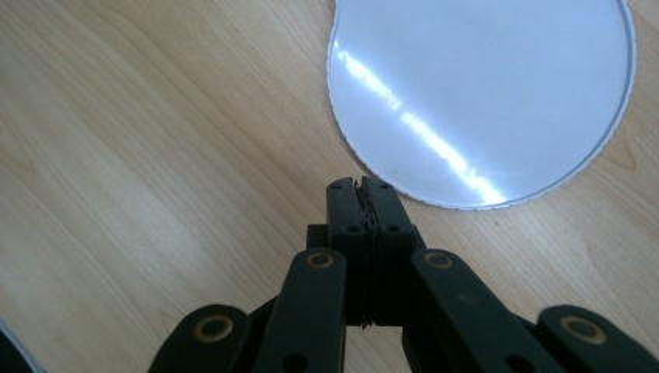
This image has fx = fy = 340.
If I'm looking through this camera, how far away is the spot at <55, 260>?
About 24.4 cm.

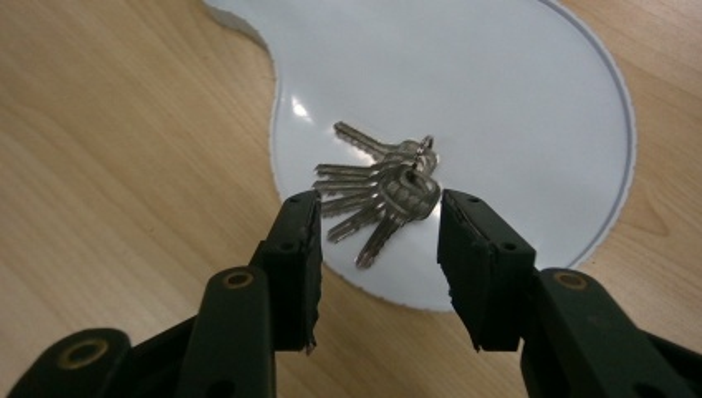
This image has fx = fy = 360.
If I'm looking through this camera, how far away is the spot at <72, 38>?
About 22.0 cm.

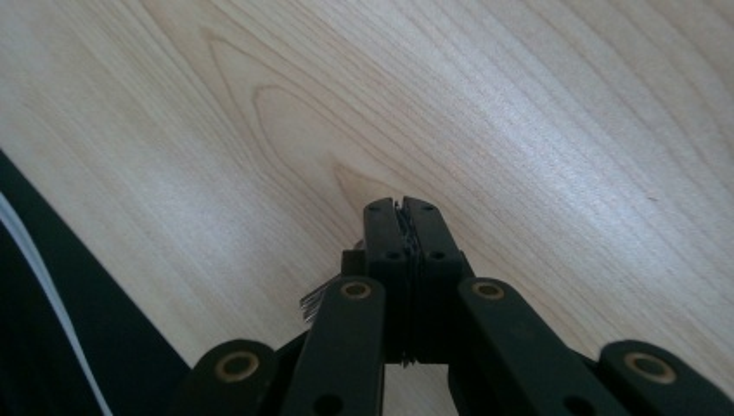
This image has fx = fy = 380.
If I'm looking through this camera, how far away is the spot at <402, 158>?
About 13.5 cm.

